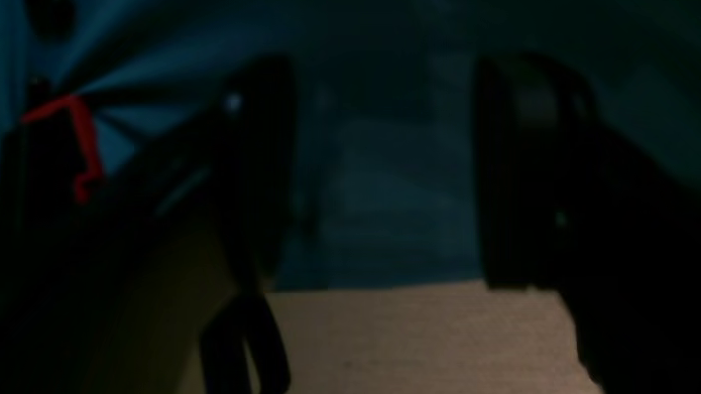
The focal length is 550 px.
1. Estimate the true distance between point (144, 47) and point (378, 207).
11.9 cm.
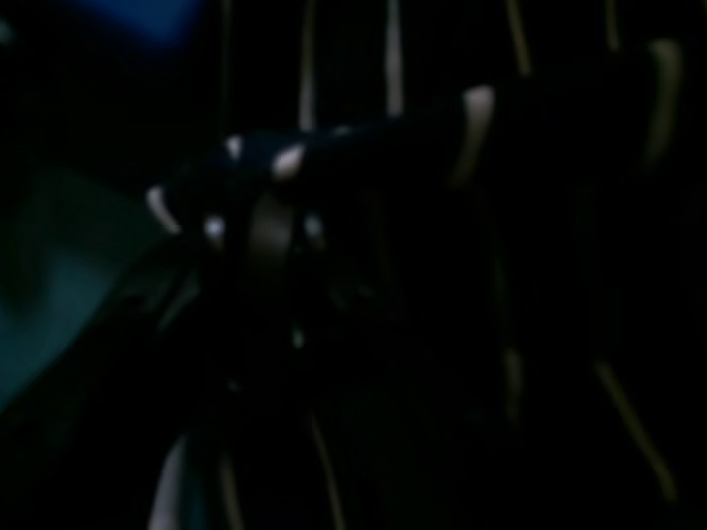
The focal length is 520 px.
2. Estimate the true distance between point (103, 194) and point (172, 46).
6.1 cm.
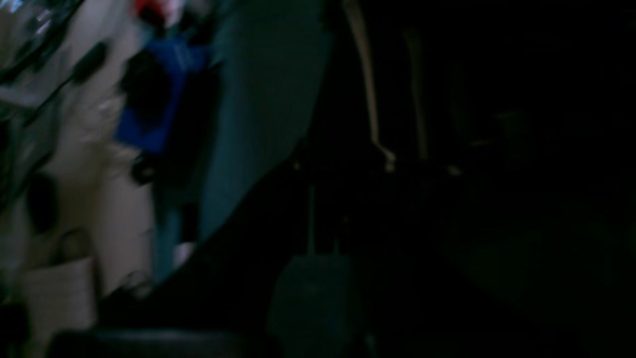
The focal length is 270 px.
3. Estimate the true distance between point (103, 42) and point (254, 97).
42.4 cm.
